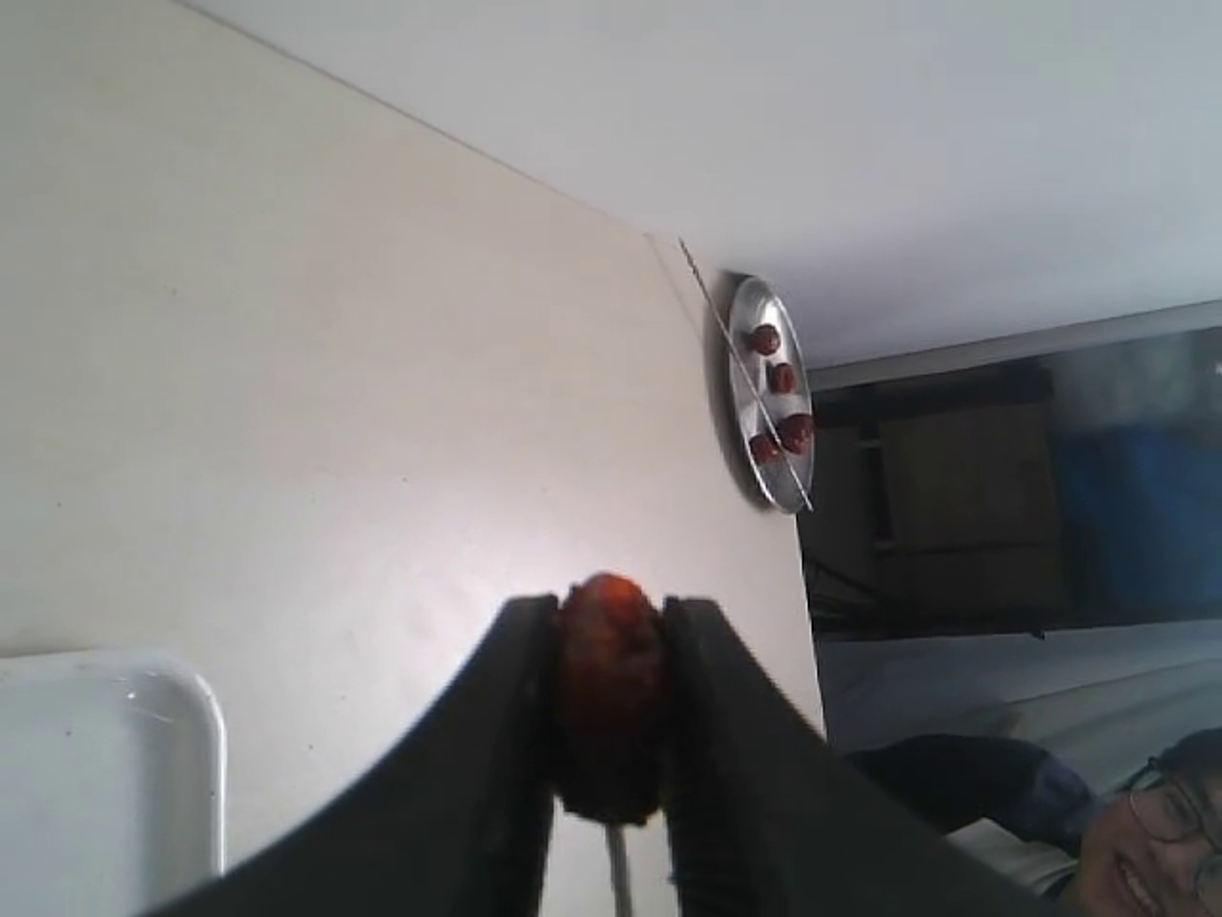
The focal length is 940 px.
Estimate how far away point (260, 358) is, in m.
0.330
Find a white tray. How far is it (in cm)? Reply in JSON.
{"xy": [111, 749], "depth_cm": 26.0}
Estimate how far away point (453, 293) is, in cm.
43.9
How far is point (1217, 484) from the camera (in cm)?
284.1
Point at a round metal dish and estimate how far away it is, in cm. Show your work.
Location: (757, 306)
Opposite edges: (753, 277), (789, 513)
Size in pixels = sqrt((789 - 753)^2 + (513 - 277)^2) = 239 px
True size: about 20.2 cm
Distance = focal length * true size / size in pixels = 940 * 20.2 / 239 = 79.4 cm
